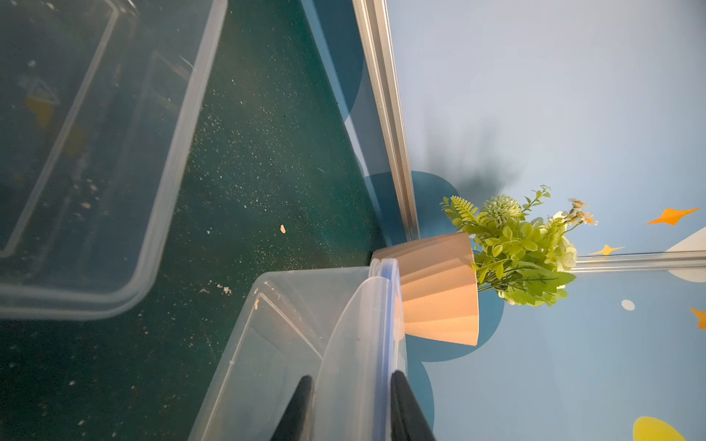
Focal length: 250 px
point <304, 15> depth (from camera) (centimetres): 26.9
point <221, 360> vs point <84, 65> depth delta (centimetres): 5.3
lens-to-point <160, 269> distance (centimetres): 11.6
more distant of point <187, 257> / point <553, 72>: point <553, 72>
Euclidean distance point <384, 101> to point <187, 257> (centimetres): 30.1
